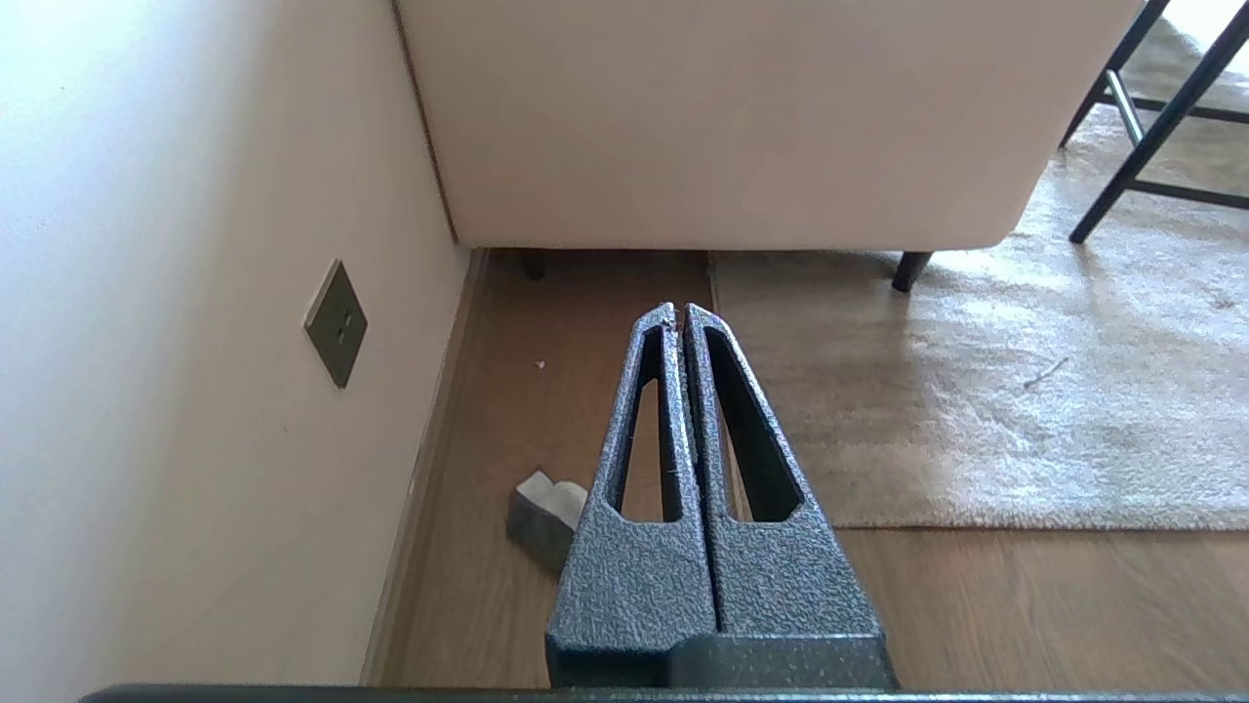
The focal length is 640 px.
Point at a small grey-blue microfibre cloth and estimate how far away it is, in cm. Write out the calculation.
Position in the image: (547, 513)
Endpoints: (528, 556), (553, 482)
Apparent size = sqrt((553 - 528)^2 + (556 - 482)^2) = 78 px
Actual size: about 10.1 cm
Depth = focal length * actual size / apparent size = 640 * 10.1 / 78 = 82.9 cm
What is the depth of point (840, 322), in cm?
105.2
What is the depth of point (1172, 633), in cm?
74.4
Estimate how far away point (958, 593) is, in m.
0.774
